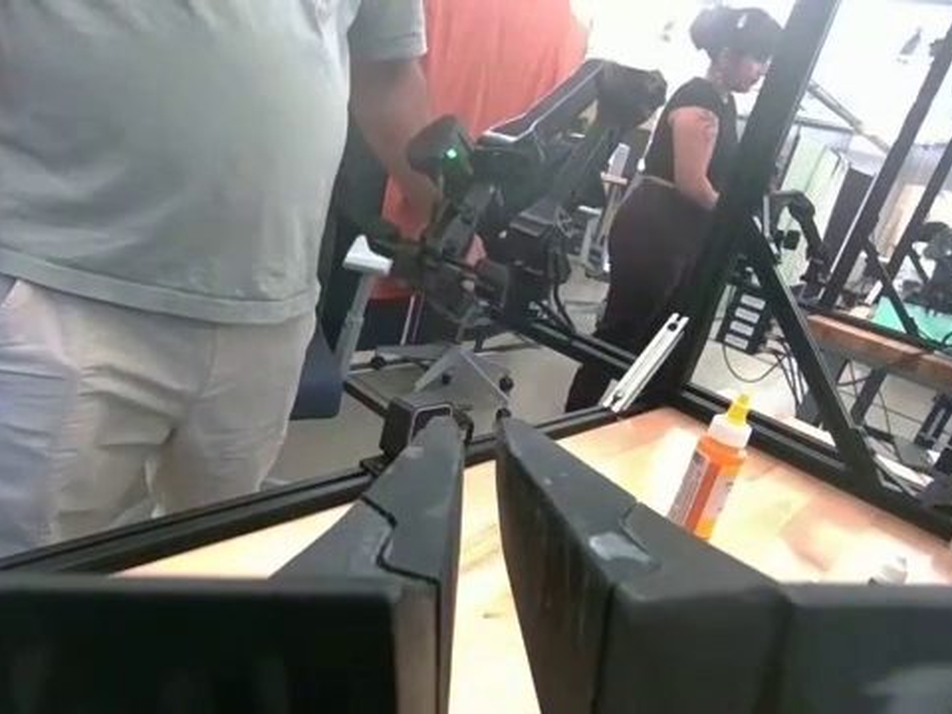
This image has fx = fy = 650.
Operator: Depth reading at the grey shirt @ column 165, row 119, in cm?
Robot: roughly 43.6 centimetres
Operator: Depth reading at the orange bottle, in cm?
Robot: roughly 44.3 centimetres
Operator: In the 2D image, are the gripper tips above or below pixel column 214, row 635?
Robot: above
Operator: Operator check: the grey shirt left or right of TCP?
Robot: left
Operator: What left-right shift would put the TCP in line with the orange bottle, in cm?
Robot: right 19.9 centimetres
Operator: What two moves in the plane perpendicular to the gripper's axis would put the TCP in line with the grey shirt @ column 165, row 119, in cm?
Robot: left 18.0 centimetres and up 5.5 centimetres
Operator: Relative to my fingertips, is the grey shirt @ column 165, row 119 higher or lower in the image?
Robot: higher
